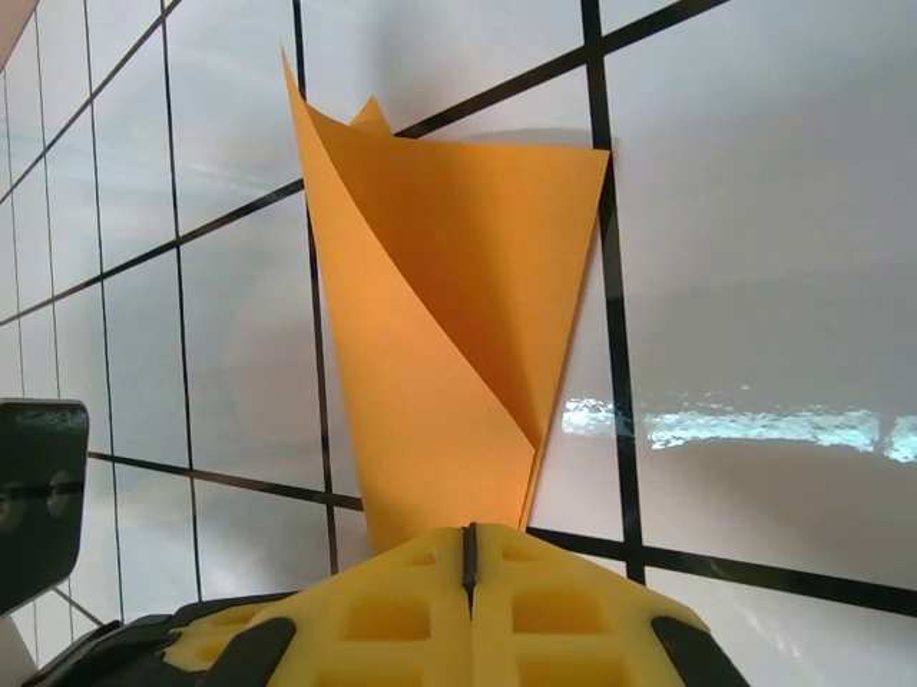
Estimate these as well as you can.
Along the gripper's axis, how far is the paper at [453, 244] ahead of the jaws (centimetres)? Still 6 centimetres.
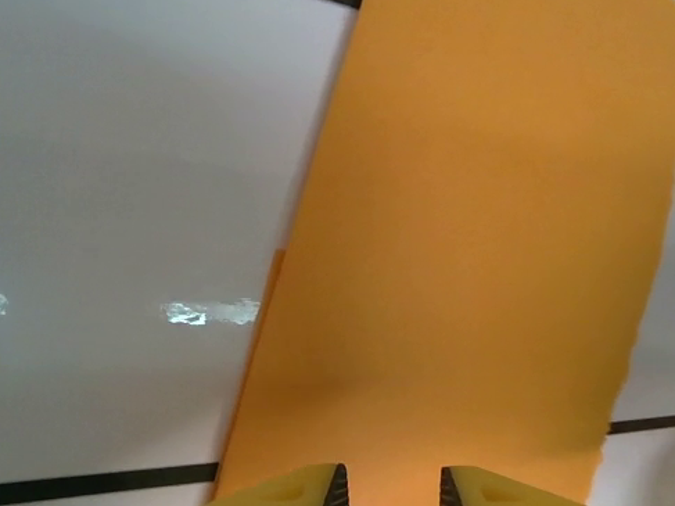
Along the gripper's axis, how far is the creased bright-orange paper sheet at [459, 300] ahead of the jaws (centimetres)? Still 5 centimetres.
